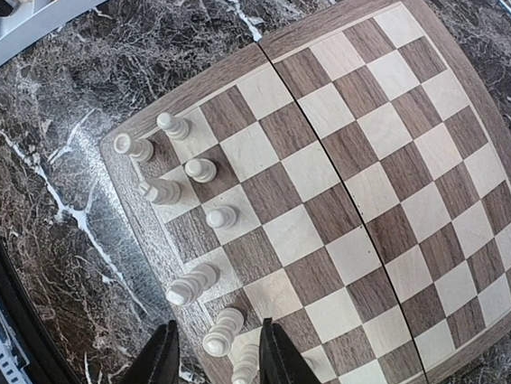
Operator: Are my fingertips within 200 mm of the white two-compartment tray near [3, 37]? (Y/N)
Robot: N
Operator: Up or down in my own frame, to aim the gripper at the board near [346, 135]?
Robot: To aim directly at the board near [346, 135], the end effector must shift, in its own frame, up.
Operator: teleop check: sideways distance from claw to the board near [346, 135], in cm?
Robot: 8.2 cm right to line up with the board near [346, 135].
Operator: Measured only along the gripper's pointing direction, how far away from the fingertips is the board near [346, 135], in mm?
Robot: 121 mm along the approach axis.
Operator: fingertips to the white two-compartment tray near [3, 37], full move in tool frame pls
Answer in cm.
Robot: Using the gripper's own axes, the move from the fingertips to the white two-compartment tray near [3, 37] is 23.7 cm left, 11.7 cm up and 23.8 cm forward.
